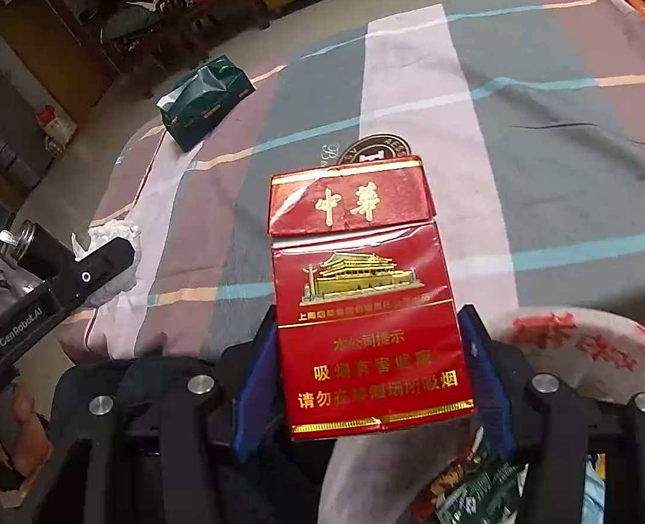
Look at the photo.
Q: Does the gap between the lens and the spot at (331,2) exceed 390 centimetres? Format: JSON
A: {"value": false}
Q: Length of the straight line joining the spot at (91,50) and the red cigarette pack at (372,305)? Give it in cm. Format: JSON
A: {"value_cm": 510.4}
